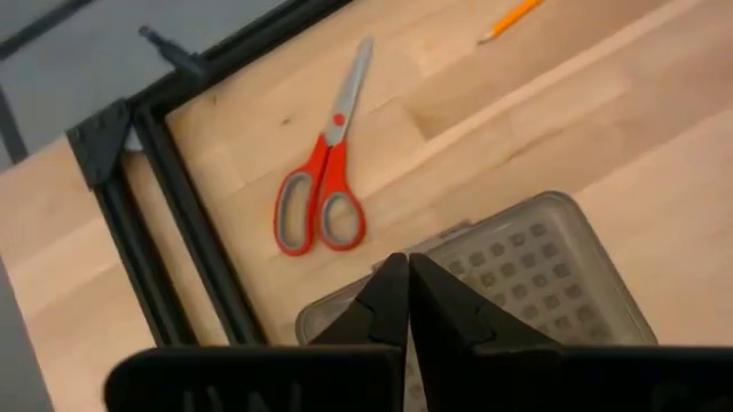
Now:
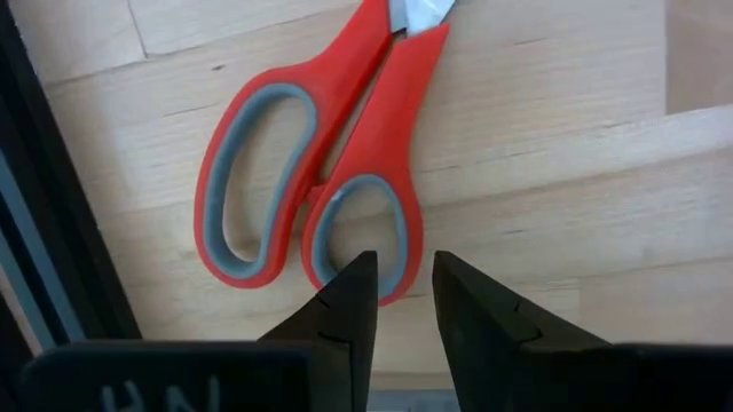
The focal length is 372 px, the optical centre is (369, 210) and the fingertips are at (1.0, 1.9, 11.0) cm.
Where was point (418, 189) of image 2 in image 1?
[354, 194]
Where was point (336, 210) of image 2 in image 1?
[327, 211]
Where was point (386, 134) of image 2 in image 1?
[336, 177]
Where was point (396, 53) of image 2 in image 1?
[331, 153]
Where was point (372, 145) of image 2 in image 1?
[333, 183]
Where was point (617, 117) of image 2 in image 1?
[412, 147]
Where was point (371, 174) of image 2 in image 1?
[335, 192]
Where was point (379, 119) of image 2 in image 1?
[332, 174]
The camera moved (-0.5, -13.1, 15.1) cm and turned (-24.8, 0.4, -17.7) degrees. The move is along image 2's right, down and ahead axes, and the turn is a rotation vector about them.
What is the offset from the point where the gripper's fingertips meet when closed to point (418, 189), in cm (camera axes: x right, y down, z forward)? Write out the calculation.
Same point in image 1: (354, 194)
Lens distortion: small
With the camera's turn undone = (354, 194) rotated by (24.8, -0.4, 17.7) degrees = (383, 16)
Parallax in y = 16 - 189 = -173 px
Pixels from centre = 16 - 210 = -194 px
Depth = (focal length * move down - pixels from centre * move ahead) / parallax = (372 * (-13.1) - (-194) * 15.1) / (-173) = (-4873.2 - (-2929.4)) / (-173) = -1943.8 / (-173) = 11.2 cm
Right of the camera = (x - centre x) * depth / focal length = (418 - 369) * 11.2 / 372 = 1.5 cm
Down from the camera = (y - centre y) * depth / focal length = (189 - 210) * 11.2 / 372 = -0.6 cm
Offset = (right, down, depth) - fingertips = (1.5, -0.6, 11.2) - (1.0, 1.9, 11.0) = (0.5, -2.5, 0.2) cm
Between the fingers? no
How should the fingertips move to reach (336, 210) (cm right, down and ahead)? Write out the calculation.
Same point in image 1: (327, 211)
Lens distortion: small
With the camera's turn undone = (327, 211) rotated by (24.8, -0.4, 17.7) degrees = (348, 27)
Parallax in y = 27 - 210 = -183 px
Pixels from centre = 27 - 210 = -183 px
Depth = (focal length * move down - pixels from centre * move ahead) / parallax = (372 * (-13.1) - (-183) * 15.1) / (-183) = (-4873.2 - (-2763.3)) / (-183) = -2109.9 / (-183) = 11.5 cm
Right of the camera = (x - centre x) * depth / focal length = (336 - 369) * 11.5 / 372 = -1.0 cm
Down from the camera = (y - centre y) * depth / focal length = (210 - 210) * 11.5 / 372 = 0.0 cm
Offset = (right, down, depth) - fingertips = (-1.0, 0.0, 11.5) - (1.0, 1.9, 11.0) = (-2.0, -1.9, 0.5) cm
Between the fingers? maybe
